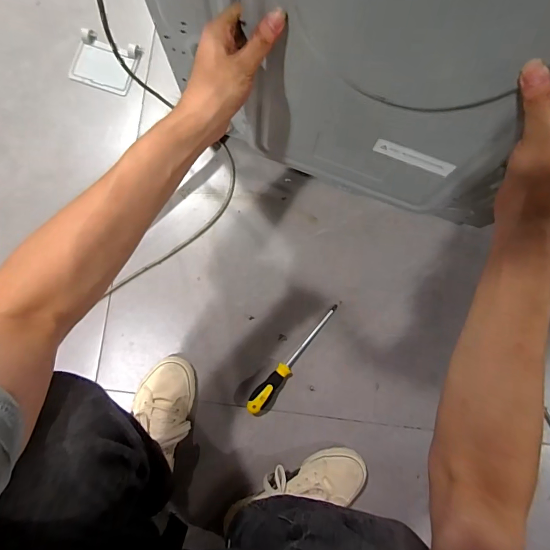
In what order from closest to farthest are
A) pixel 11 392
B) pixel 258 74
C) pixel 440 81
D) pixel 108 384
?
pixel 11 392, pixel 440 81, pixel 258 74, pixel 108 384

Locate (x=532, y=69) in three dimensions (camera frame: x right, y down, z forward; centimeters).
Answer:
(19.1, -15.3, 27.2)

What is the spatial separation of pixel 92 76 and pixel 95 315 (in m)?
0.48

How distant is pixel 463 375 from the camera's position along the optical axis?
0.34 meters

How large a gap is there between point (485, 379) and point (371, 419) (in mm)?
399

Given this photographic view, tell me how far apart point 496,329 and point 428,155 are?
21.6 centimetres

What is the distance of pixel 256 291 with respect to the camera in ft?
2.33

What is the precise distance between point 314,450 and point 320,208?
0.46 metres

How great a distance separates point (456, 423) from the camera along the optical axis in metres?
0.34

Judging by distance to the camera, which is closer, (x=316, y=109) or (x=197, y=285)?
(x=316, y=109)

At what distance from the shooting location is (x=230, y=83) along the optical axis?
0.33m

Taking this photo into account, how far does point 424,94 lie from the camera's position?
0.33 meters

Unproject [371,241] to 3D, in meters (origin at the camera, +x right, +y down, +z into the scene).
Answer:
(0.190, -0.065, 0.721)

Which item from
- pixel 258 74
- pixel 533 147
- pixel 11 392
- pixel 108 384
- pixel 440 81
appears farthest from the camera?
pixel 108 384

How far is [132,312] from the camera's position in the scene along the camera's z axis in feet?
2.30

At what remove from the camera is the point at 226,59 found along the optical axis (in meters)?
0.33

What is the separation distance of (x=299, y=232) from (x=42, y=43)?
64.8 centimetres

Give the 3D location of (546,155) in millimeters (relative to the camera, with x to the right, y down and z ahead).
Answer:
(200, -88, 269)

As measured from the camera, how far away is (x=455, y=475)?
12.66 inches

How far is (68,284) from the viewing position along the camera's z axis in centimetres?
31.6

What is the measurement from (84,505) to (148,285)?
1.504 ft

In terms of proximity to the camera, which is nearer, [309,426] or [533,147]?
[533,147]

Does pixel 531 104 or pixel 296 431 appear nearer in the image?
pixel 531 104
